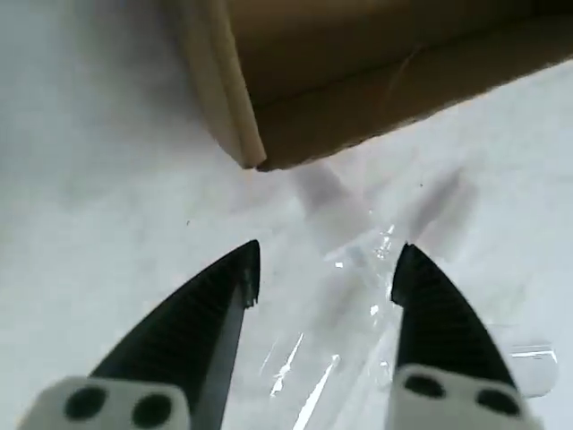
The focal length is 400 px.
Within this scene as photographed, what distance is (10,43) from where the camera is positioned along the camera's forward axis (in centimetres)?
12.1

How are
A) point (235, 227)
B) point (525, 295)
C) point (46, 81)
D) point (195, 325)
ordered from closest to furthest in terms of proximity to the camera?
point (195, 325)
point (46, 81)
point (235, 227)
point (525, 295)

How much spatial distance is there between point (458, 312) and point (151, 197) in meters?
0.111

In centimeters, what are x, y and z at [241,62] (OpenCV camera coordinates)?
(-1.9, -5.5, 14.6)

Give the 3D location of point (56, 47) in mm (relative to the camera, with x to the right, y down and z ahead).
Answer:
(-74, -52, 126)

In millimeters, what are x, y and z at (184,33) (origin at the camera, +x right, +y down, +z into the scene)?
(-32, -53, 118)

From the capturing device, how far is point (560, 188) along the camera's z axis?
0.231 metres

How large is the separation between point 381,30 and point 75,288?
154 millimetres

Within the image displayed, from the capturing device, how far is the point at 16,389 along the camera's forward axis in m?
0.151

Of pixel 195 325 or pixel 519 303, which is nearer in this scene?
pixel 195 325

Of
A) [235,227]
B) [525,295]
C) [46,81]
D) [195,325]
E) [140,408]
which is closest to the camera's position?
[140,408]

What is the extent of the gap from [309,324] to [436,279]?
10.0 centimetres

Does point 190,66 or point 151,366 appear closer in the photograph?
point 151,366

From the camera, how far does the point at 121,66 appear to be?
0.134 m

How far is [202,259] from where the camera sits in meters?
0.165

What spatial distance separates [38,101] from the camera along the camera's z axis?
12.8 centimetres

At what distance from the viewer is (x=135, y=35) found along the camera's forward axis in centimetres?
13.3

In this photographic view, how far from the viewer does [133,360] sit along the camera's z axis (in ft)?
0.283

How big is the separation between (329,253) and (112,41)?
120mm

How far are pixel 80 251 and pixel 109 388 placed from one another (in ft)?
0.282

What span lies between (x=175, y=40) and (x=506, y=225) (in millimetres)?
190

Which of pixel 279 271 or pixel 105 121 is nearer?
pixel 105 121

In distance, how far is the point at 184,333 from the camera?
3.75 inches
